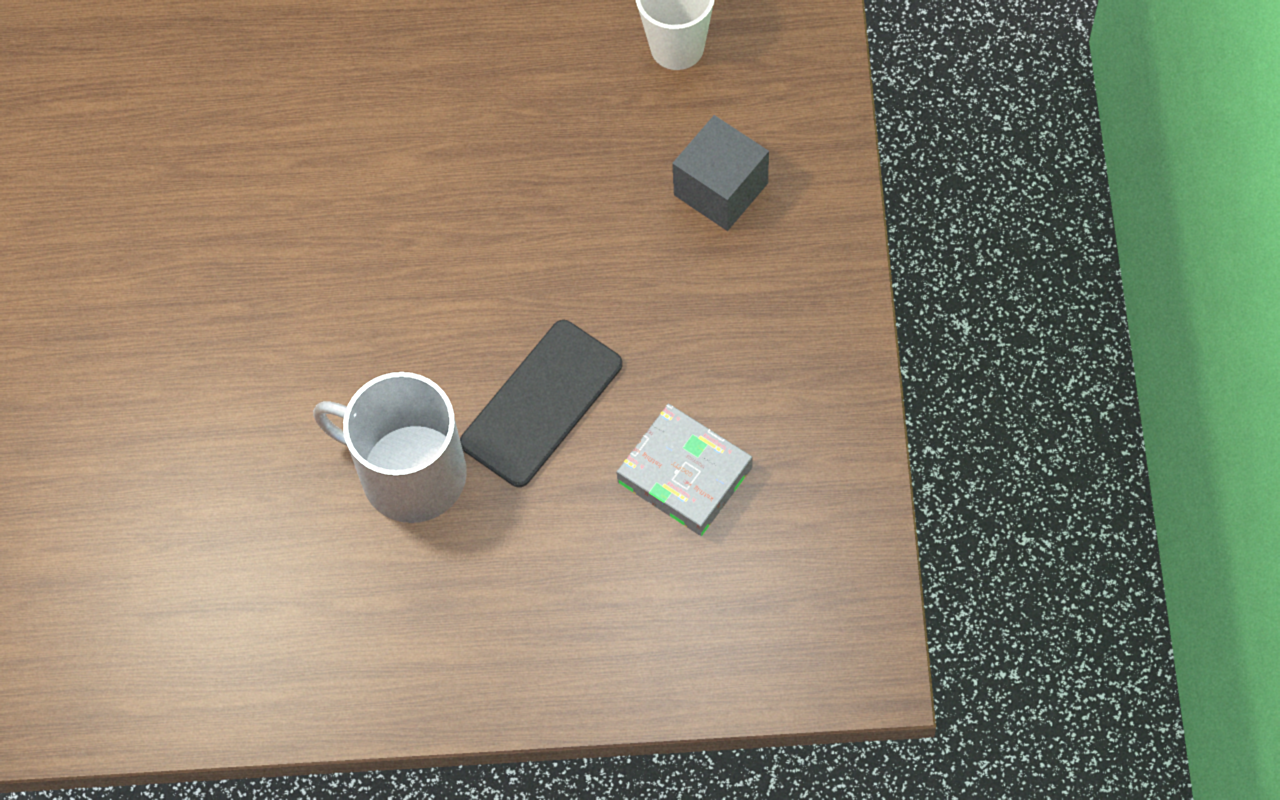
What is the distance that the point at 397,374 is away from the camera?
6.880 ft

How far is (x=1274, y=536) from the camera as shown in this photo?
2.38 meters

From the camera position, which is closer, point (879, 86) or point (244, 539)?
point (244, 539)

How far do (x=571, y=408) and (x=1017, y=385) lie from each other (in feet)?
3.21

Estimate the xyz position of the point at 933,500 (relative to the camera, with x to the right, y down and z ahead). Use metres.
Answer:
(0.328, 0.112, 2.982)

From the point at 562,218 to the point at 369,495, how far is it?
0.30 metres

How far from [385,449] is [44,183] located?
0.40 metres

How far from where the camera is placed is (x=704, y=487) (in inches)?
84.13

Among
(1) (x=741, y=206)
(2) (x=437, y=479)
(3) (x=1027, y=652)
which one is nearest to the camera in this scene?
(2) (x=437, y=479)

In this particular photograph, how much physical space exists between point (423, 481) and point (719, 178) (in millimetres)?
363

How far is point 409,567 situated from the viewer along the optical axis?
84.47 inches

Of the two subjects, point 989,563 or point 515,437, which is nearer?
point 515,437

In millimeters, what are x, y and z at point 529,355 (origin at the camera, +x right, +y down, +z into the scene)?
(-91, -37, 2207)

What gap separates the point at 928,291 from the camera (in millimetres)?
3085

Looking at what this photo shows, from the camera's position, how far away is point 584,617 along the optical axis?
6.967 ft

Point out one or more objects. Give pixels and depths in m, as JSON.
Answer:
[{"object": "mug", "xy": [401, 440], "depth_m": 2.185}, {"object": "box", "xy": [684, 469], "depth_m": 2.144}]

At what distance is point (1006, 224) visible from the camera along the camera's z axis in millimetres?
3116

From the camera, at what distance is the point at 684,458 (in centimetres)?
214.7
